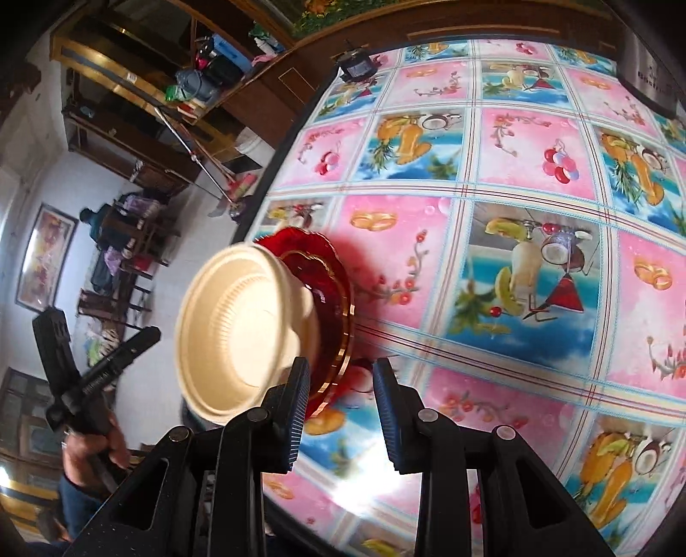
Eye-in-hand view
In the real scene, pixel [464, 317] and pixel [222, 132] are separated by 2.20 m, point to point.
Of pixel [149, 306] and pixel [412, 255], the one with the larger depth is pixel [149, 306].
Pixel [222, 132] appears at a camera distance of 1.64 m.
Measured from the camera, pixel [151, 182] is 3.02 m away.
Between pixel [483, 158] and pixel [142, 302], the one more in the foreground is pixel [483, 158].
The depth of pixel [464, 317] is 0.19 m.
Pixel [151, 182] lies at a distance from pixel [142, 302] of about 1.87 m.
